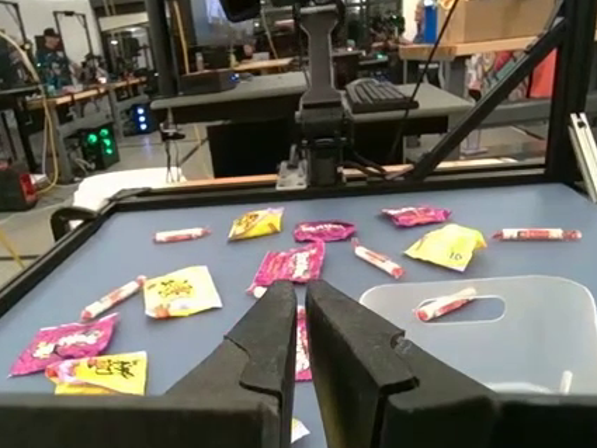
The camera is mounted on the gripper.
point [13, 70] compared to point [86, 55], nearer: Point [13, 70]
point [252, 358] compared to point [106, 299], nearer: Point [252, 358]
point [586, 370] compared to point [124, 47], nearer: Point [586, 370]
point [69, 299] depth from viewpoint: 19.3 inches
